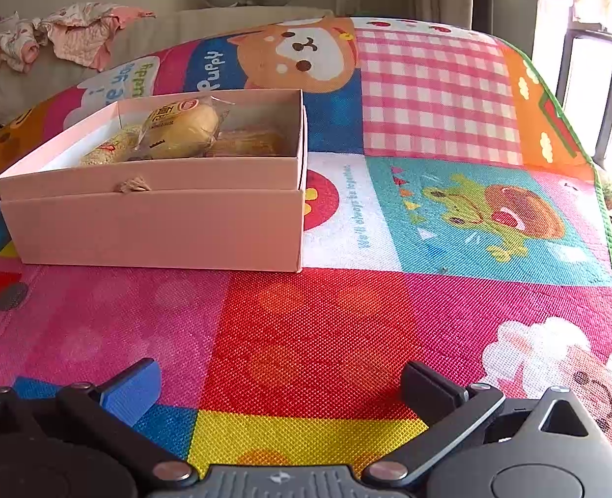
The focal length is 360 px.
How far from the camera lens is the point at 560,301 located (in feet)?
0.627

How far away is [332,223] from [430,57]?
0.913 ft

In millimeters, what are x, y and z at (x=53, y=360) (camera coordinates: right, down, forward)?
(-124, 53, 142)

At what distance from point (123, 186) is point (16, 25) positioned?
140.9 cm

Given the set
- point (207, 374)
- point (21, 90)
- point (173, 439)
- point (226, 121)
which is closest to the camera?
point (173, 439)

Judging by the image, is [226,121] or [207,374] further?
[226,121]

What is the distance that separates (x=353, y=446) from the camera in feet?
0.400

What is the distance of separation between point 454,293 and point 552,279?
0.085 metres

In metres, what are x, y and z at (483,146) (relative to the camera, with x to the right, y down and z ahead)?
(0.194, -0.113, 0.356)

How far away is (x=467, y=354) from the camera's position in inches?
6.24

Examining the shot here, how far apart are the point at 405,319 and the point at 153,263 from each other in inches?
5.67

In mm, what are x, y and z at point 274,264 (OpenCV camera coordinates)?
(-17, 9, 201)

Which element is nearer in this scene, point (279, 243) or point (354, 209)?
point (279, 243)

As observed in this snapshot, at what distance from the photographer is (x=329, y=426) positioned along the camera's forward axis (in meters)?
0.129

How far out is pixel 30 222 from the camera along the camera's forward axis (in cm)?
18.2

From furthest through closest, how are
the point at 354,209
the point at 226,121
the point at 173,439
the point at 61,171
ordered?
1. the point at 226,121
2. the point at 354,209
3. the point at 61,171
4. the point at 173,439

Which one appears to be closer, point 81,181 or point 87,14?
point 81,181

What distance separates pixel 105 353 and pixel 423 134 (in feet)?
1.121

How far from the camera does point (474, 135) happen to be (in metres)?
0.355

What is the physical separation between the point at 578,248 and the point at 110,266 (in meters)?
0.346

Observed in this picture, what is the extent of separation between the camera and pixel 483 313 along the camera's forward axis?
182 mm

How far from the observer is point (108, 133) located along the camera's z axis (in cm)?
30.1

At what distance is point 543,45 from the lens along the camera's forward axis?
7.893 feet
